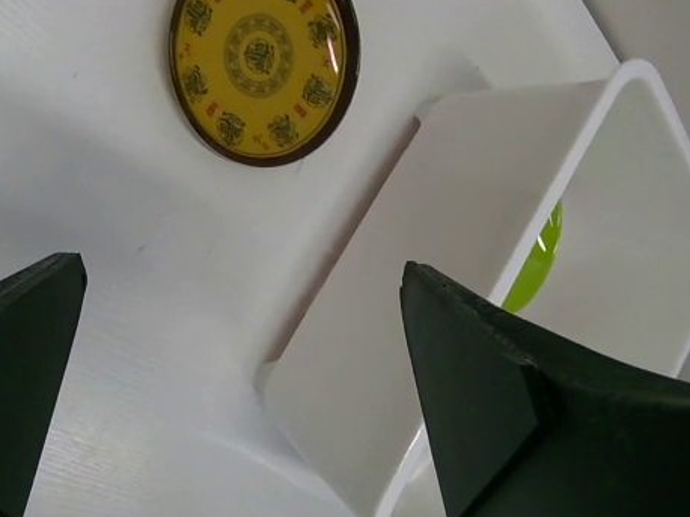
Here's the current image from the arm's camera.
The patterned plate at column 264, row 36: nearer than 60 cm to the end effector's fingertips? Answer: Yes
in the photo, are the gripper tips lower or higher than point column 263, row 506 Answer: Higher
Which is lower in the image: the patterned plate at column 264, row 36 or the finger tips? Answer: The finger tips
